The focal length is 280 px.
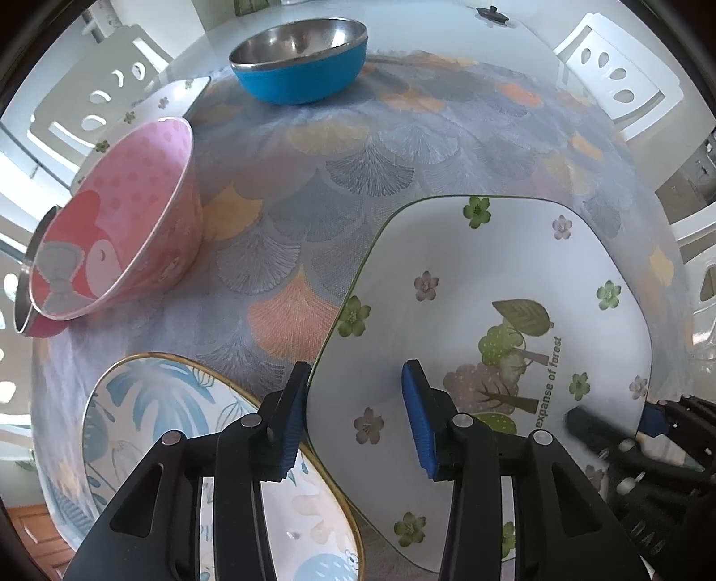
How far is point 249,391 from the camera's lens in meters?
0.122

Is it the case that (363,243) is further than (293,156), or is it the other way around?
(293,156)

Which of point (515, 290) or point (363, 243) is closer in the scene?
point (515, 290)

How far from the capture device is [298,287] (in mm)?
134

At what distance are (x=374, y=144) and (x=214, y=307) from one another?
140 mm

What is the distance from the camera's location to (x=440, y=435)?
6.8 centimetres

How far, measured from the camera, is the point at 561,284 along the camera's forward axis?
0.371 ft

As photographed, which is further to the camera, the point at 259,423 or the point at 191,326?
the point at 191,326

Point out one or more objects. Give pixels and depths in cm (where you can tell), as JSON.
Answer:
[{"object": "black pot lid", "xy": [492, 12]}, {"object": "blue-leaf plate", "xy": [179, 402]}, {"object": "pink bowl", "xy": [121, 224]}, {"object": "patterned tablecloth", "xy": [313, 213], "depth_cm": 14.6}, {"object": "blue steel-lined bowl", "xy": [303, 62]}]

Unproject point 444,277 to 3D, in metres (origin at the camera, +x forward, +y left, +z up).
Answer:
(0.116, -0.039, 0.010)

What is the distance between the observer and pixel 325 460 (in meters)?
0.091

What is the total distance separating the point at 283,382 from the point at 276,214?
9.2cm

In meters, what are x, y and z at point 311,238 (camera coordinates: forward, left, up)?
(0.141, 0.023, 0.032)

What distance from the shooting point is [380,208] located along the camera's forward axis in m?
0.144

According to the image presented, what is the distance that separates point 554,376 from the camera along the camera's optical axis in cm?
10.7

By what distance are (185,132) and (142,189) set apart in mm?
59

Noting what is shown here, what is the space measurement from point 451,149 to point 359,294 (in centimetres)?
12.6

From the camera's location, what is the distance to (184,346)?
0.129 metres
